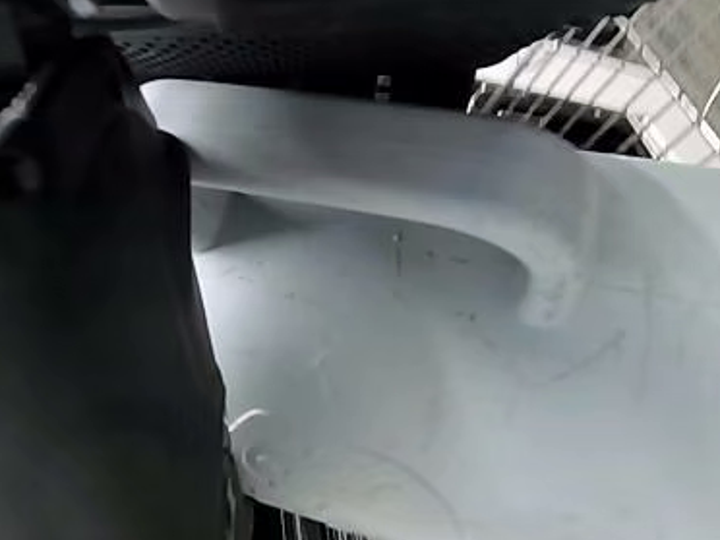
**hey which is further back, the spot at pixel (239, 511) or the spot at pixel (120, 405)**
The spot at pixel (239, 511) is the more distant one.

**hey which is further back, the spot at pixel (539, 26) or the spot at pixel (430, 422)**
The spot at pixel (430, 422) is the more distant one.

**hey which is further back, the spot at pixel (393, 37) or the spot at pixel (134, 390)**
The spot at pixel (393, 37) is the more distant one.

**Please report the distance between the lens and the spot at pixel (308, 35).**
The depth is 7.0 cm.

